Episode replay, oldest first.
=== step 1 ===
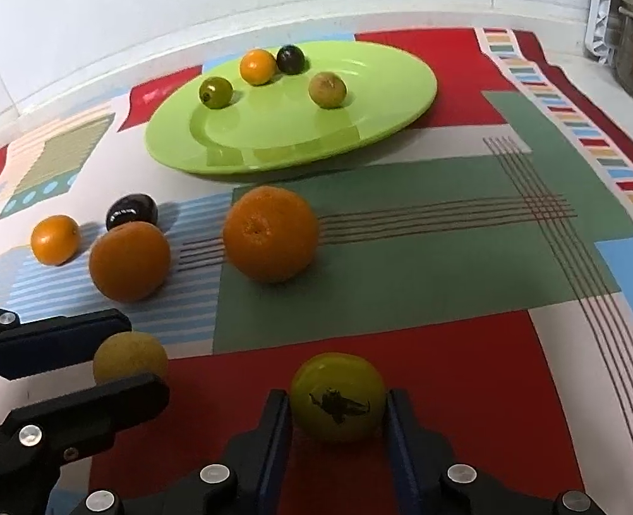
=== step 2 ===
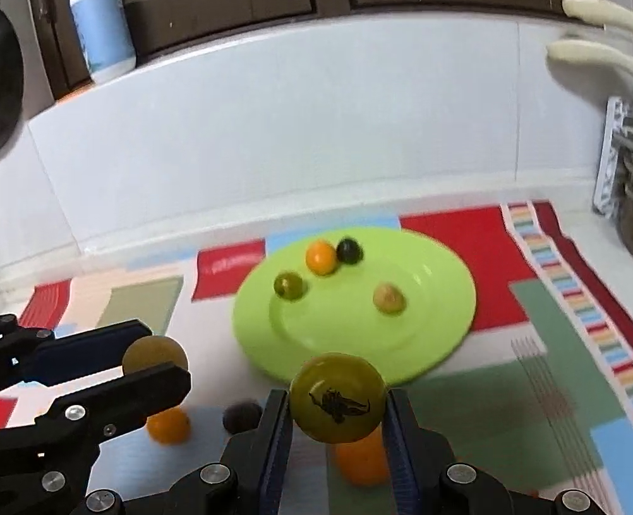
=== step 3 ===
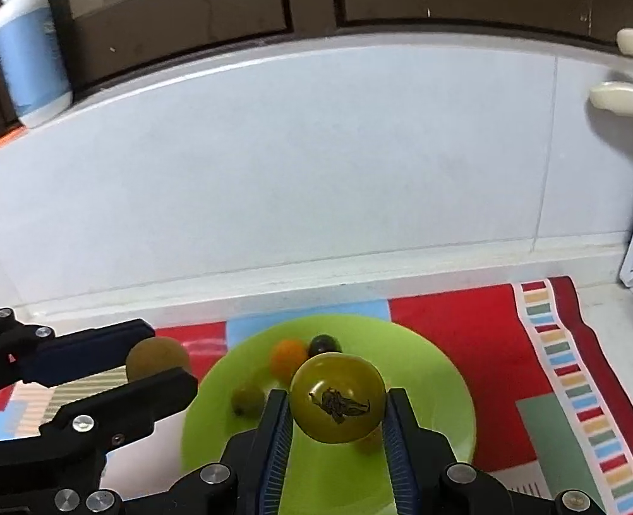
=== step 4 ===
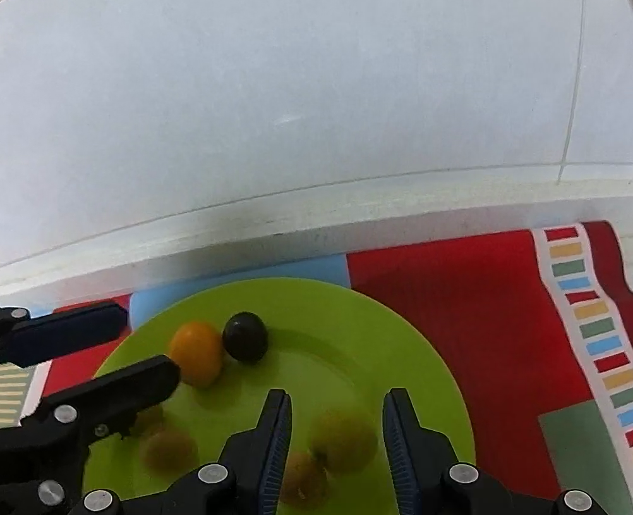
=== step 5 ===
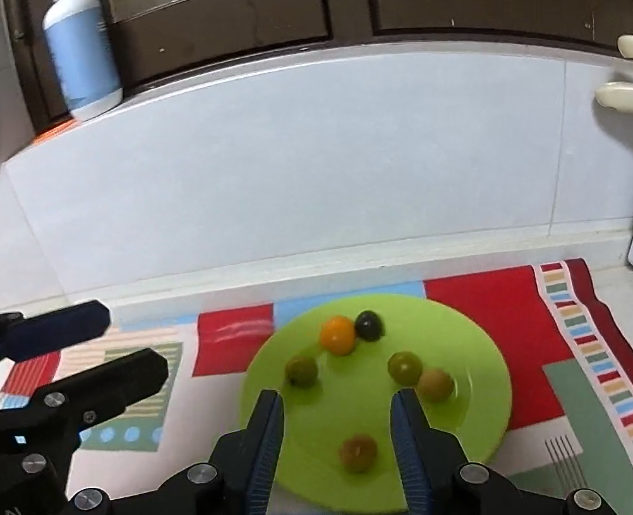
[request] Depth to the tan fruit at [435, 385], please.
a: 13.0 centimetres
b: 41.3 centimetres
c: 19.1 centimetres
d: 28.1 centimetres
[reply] d
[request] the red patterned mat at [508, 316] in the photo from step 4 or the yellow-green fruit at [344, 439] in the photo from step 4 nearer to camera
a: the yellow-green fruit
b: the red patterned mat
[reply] a
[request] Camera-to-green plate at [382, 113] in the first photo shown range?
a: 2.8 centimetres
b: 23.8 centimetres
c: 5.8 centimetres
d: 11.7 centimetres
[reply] b
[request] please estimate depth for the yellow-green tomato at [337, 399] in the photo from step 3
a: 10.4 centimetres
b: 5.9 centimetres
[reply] a
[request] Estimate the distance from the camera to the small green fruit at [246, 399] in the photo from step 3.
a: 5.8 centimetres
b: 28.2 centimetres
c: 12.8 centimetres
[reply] b
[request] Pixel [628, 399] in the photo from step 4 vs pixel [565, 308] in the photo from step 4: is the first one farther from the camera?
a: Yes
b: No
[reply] b
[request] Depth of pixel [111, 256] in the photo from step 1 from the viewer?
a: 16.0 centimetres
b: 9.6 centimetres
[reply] a
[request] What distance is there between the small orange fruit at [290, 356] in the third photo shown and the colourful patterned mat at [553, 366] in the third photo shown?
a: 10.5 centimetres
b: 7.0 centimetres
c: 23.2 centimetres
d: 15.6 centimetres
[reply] c
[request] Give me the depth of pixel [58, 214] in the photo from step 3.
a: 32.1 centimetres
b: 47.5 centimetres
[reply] a
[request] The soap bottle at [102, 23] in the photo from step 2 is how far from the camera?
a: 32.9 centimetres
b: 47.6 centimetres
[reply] a
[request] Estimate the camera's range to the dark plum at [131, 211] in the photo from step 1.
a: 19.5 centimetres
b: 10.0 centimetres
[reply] a
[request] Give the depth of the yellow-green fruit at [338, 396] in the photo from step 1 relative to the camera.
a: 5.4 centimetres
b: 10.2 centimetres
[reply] b
